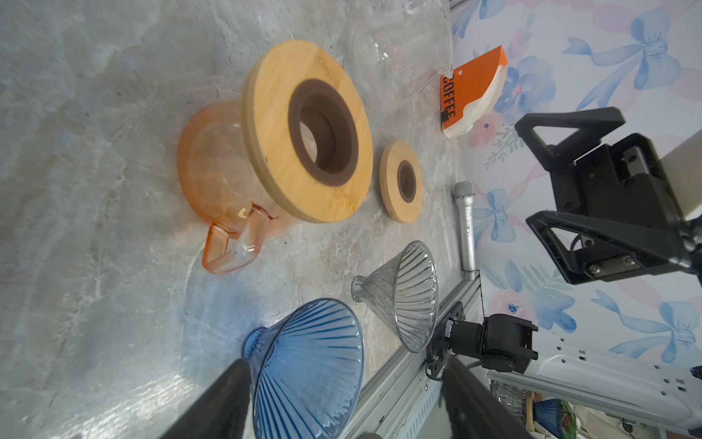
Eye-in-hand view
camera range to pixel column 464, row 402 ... 8 centimetres
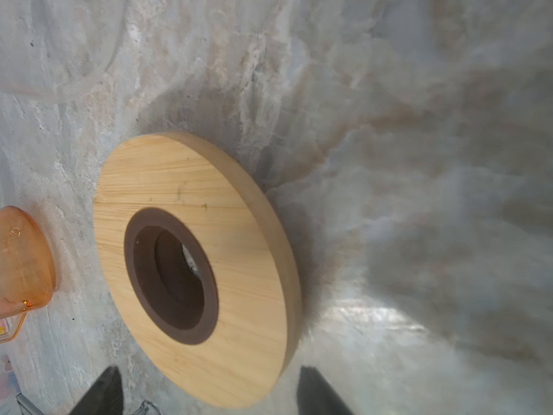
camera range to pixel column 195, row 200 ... 11 centimetres
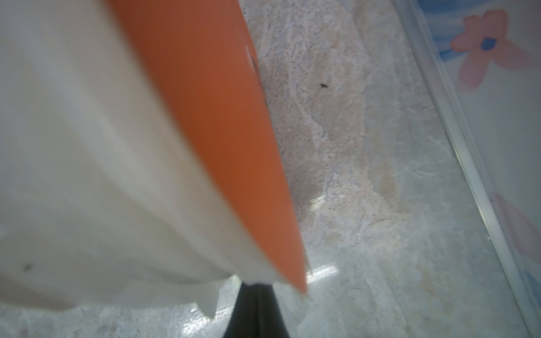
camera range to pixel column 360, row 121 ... 12 centimetres
